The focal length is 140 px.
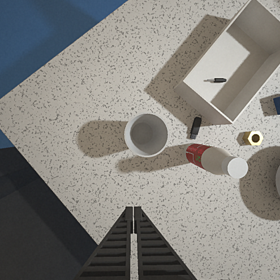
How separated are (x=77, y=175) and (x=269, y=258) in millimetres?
518

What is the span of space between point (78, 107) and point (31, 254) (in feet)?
1.41

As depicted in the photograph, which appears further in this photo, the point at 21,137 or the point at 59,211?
the point at 59,211

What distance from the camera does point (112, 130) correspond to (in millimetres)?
326

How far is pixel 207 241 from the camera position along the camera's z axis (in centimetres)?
36.7

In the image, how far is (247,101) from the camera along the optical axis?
292 millimetres

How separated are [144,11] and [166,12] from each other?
2.03 inches

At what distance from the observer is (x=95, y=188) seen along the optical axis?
1.091 ft

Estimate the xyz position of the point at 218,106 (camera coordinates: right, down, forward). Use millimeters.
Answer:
(186, -82, 342)

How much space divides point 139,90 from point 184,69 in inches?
4.68

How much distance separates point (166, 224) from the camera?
0.35 metres

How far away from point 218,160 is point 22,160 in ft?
2.31

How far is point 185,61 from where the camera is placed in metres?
0.33

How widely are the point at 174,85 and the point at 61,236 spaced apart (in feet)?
2.04

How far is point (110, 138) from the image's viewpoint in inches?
12.88

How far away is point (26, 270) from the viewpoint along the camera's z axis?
1.179ft

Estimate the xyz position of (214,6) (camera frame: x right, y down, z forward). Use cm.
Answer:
(17.5, -31.6, 32.8)

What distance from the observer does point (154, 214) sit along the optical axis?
13.78 inches

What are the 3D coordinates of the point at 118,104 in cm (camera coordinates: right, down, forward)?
(-5.2, -8.3, 32.3)
